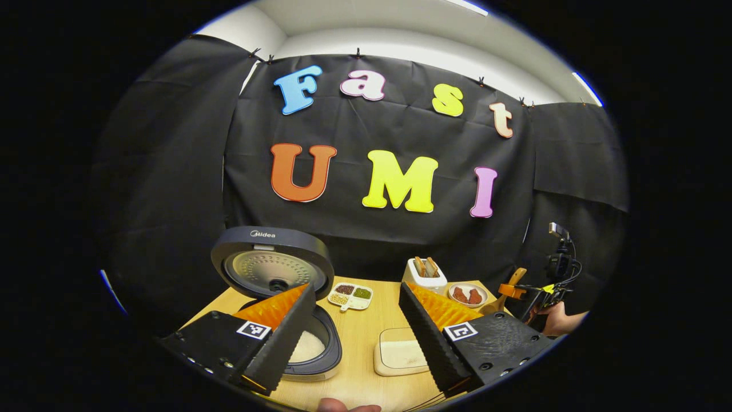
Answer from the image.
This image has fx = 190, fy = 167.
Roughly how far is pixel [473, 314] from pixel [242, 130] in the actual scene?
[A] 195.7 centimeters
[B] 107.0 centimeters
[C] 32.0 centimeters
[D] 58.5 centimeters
[B]
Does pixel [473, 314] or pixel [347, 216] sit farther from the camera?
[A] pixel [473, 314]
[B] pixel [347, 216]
[B]
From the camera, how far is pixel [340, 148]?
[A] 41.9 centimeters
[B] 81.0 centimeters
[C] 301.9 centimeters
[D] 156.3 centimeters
[B]
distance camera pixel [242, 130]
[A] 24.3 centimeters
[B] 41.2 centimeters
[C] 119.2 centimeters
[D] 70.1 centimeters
[D]
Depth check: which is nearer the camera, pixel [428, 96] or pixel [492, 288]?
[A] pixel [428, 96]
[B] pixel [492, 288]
[A]
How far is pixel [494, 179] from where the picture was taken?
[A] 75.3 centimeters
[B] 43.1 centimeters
[A]
